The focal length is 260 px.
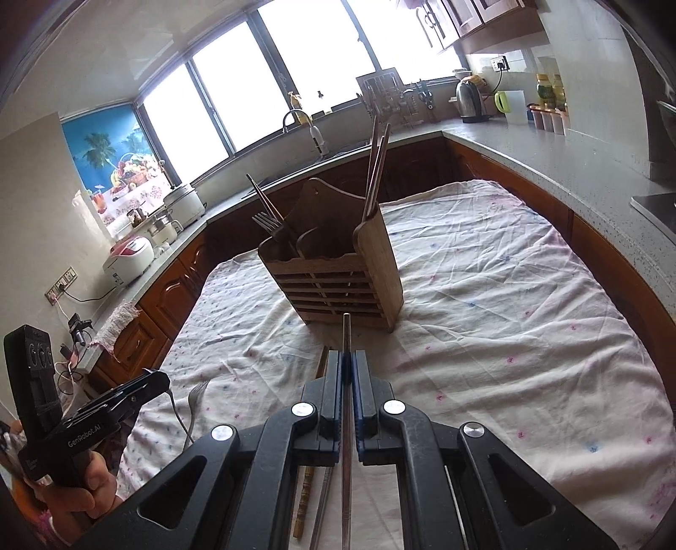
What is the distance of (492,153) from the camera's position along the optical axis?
1.830ft

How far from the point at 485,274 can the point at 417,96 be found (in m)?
1.440

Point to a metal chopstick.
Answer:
[347,334]

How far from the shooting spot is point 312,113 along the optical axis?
1.505 meters

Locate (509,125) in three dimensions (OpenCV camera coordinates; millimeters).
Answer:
(711, -708, 777)

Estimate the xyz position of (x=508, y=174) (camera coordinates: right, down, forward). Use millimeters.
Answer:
(428, -299, 525)

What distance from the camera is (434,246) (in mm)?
411

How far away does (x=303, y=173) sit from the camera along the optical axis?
1.207 metres

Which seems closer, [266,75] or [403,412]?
[403,412]

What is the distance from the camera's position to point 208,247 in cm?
141.2

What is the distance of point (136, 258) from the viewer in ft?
3.501

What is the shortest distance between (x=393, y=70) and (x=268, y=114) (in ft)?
3.306

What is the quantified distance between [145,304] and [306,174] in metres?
1.002

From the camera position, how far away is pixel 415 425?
0.067 m

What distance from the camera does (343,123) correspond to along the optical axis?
1.467 m

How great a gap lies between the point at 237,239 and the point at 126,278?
72.9 cm

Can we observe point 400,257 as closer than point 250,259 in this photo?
Yes

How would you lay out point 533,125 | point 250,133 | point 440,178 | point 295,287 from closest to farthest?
point 295,287, point 533,125, point 440,178, point 250,133
